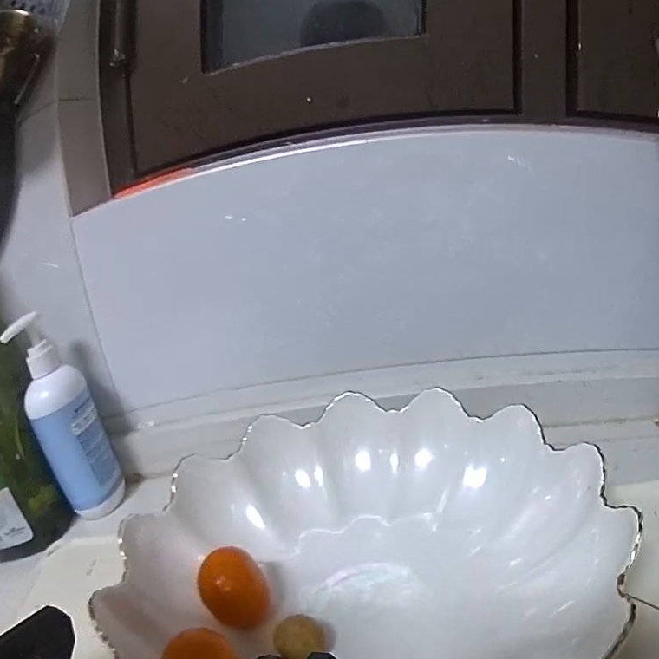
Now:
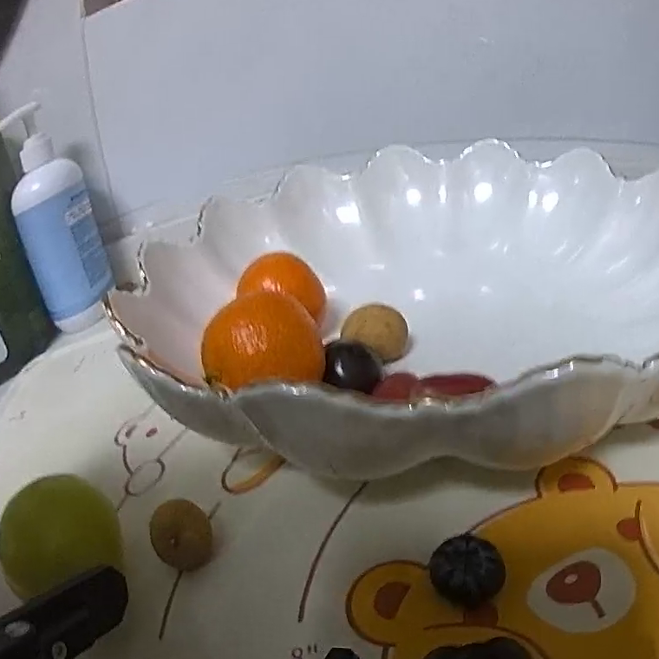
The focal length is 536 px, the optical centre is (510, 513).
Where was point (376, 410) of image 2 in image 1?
out of view
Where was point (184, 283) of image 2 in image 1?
[159, 557]
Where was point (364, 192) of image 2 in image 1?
[321, 451]
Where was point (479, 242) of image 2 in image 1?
[418, 505]
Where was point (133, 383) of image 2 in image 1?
hidden
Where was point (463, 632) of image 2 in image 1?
out of view
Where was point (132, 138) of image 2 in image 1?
[128, 344]
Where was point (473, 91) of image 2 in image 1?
[435, 312]
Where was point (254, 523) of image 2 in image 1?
out of view
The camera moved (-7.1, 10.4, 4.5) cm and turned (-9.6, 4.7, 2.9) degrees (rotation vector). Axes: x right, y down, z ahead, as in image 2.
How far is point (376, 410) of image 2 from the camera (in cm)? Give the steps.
Same point in image 1: out of view, so can't triangulate
Estimated depth ≈ 11.3 cm
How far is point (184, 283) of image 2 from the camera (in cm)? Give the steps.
Same point in image 1: (159, 557)
Lens distortion: too large to triangulate
Estimated depth ≈ 20.4 cm
